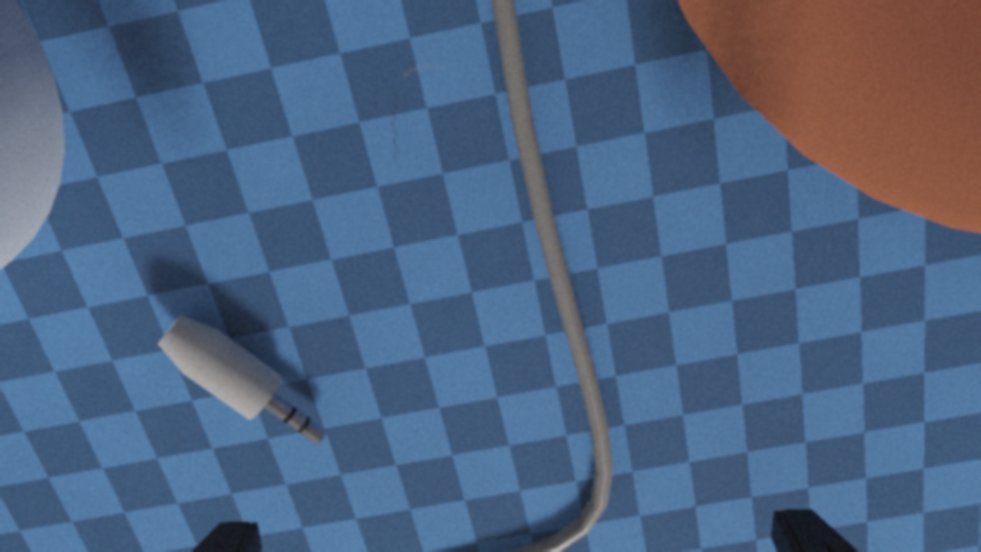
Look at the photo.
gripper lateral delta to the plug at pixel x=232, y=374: 52 mm left
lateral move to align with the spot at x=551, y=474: 9 mm right
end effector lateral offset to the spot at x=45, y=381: 93 mm left
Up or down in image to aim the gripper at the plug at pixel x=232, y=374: up
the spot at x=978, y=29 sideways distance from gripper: 73 mm right
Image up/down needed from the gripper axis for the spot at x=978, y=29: up
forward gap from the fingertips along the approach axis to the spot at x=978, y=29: 31 mm
